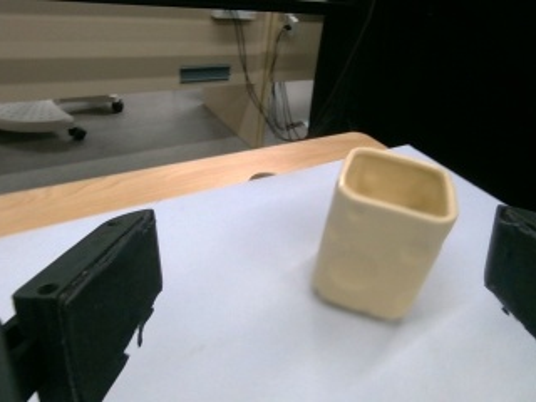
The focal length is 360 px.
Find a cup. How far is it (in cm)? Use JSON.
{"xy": [386, 233], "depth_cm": 24.3}
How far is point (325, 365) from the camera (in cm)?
25.7
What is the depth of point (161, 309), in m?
0.275
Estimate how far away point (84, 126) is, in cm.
172.6
